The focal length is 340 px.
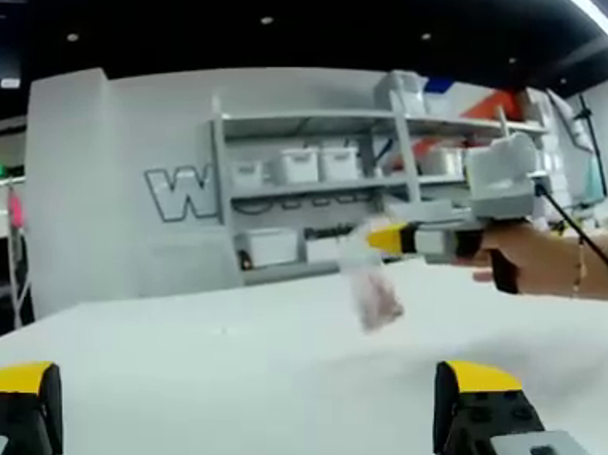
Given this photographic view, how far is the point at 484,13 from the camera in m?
2.615

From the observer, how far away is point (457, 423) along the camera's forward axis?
7.2 centimetres

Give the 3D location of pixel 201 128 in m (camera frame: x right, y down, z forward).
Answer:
(-0.888, -0.881, 2.822)

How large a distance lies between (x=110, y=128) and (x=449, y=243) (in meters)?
2.974

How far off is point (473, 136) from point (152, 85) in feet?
11.458

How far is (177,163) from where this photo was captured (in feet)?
8.983

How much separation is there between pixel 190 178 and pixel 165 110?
0.671 metres

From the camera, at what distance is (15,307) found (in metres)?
1.834

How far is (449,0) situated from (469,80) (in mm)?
1772

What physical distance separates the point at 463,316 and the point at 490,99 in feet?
15.854

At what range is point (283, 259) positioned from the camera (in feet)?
8.526

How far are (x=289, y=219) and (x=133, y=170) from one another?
56.63 inches

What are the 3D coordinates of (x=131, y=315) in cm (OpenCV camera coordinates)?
(-45.1, 24.0, 80.0)

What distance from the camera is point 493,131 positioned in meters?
3.355

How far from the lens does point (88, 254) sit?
7.446 ft

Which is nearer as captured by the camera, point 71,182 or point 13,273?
point 13,273

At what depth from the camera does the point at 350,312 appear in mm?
652

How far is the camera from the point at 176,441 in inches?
8.58

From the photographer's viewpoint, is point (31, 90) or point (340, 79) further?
point (340, 79)

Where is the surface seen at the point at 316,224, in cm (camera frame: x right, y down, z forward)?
(11.7, -2.9, 309.2)

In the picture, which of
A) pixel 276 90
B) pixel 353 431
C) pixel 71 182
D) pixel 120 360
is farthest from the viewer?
pixel 276 90

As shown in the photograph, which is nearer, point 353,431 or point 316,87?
point 353,431

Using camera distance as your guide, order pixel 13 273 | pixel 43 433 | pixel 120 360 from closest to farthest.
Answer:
1. pixel 43 433
2. pixel 120 360
3. pixel 13 273
